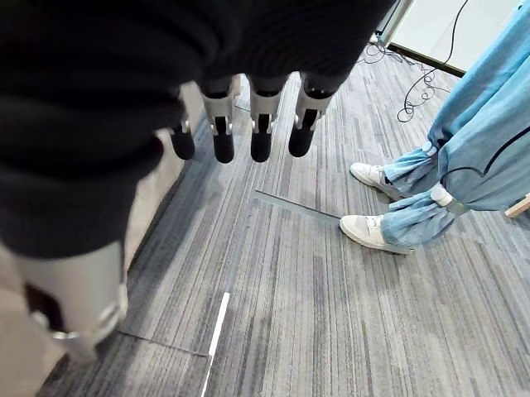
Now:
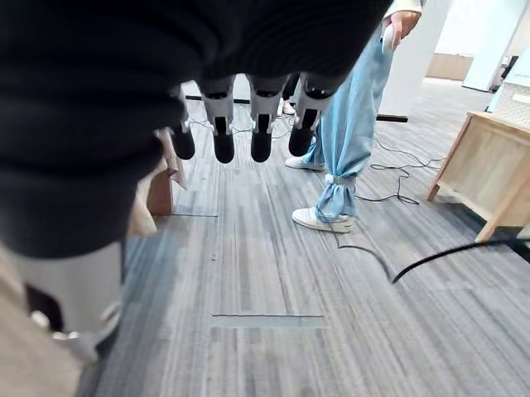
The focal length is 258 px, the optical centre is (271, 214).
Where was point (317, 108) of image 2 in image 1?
on the gripper
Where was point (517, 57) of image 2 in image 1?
out of view
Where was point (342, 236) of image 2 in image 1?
hidden
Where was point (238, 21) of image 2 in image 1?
on the gripper
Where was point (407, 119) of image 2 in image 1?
out of view
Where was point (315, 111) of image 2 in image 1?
on the gripper
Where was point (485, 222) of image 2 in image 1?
out of view
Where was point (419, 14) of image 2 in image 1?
out of view
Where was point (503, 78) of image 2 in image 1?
out of view
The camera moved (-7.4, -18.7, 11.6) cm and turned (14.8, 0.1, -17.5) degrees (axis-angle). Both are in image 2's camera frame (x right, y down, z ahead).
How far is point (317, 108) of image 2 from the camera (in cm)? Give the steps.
Match in image 1: it moves with the camera, so can't triangulate
Depth by eye ≈ 12.9 cm
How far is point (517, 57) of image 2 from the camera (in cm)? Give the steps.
Match in image 1: out of view, so can't triangulate
Depth by eye ≈ 3.5 cm
